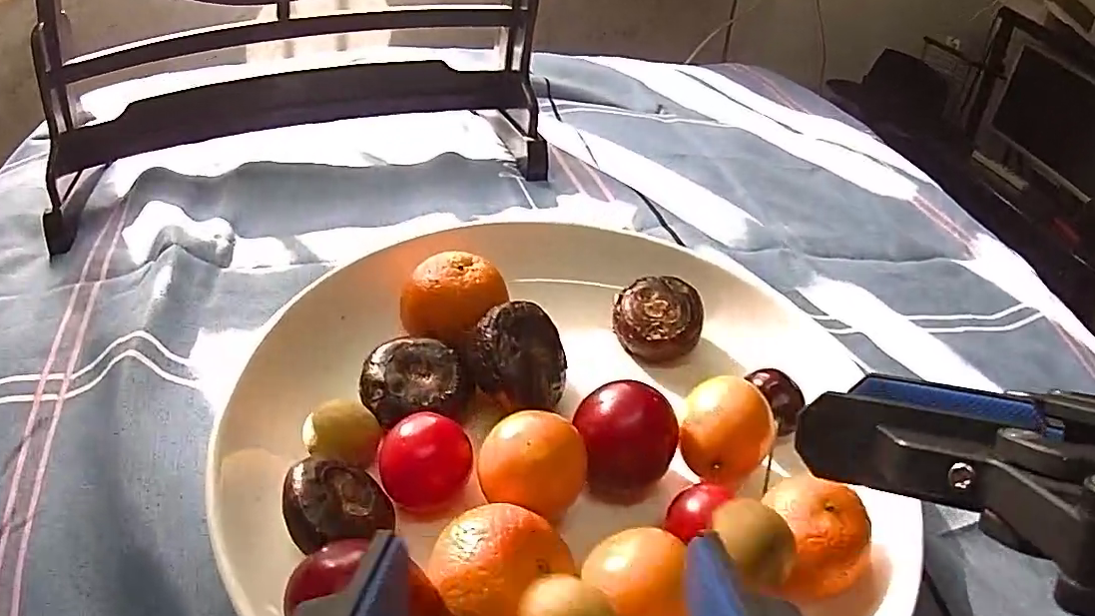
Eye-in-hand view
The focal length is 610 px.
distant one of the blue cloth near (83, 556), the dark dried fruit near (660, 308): The dark dried fruit
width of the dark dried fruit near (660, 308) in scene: 4.0 cm
